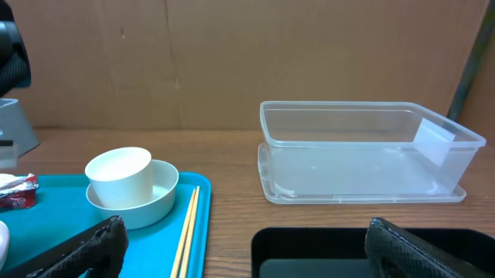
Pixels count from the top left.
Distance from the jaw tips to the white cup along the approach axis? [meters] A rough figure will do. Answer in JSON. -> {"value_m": 0.19}
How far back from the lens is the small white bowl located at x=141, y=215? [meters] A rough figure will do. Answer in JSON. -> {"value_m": 0.32}
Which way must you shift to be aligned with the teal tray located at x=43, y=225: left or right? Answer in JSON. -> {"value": "left"}
